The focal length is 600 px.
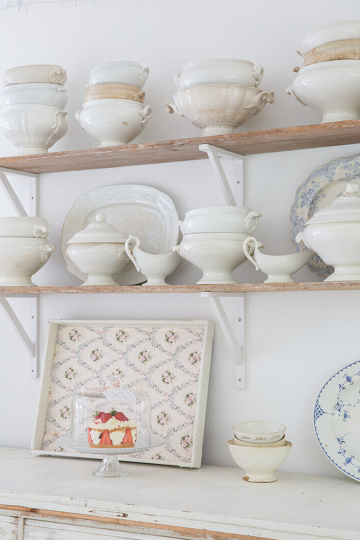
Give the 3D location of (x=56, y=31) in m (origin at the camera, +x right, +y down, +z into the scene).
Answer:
(-0.42, -0.80, 2.03)

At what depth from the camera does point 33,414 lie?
2.00 m

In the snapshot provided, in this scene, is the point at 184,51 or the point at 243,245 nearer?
the point at 243,245

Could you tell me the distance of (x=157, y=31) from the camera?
6.19ft

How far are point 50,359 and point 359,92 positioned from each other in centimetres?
120

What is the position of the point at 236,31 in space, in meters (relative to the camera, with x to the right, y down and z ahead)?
(0.17, -0.70, 1.78)

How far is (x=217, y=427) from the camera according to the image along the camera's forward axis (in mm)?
1763

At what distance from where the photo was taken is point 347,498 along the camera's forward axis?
1.41 metres

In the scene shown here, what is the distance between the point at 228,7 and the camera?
1793 millimetres

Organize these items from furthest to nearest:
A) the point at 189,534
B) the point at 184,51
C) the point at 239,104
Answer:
1. the point at 184,51
2. the point at 239,104
3. the point at 189,534

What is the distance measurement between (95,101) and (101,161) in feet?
0.61

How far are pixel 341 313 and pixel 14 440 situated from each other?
1.16 m

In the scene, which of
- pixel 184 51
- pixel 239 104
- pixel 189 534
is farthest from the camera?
pixel 184 51

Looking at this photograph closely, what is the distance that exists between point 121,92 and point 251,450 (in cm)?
104

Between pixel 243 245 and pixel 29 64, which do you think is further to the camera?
pixel 29 64

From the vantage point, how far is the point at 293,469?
1668 mm

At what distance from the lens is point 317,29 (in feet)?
4.84

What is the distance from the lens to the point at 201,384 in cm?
170

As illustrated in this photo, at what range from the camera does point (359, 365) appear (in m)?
1.59

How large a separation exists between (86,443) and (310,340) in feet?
2.20

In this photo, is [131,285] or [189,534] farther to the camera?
[131,285]

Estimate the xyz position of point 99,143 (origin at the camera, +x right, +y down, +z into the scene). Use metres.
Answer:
(-0.25, -0.40, 1.90)

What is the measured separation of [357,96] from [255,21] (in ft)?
1.57
